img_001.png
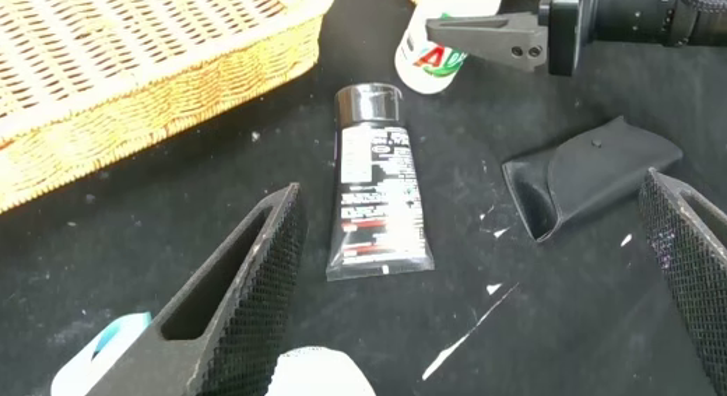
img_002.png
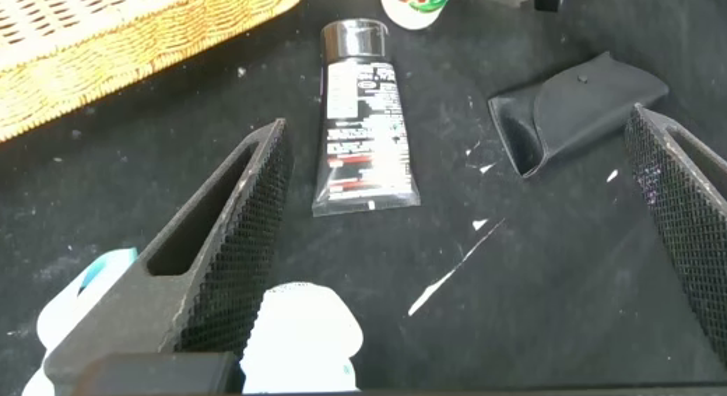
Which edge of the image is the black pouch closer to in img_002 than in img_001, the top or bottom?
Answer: Top.
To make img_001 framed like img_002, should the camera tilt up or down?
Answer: Down.
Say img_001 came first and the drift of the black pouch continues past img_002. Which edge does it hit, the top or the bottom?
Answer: The top.
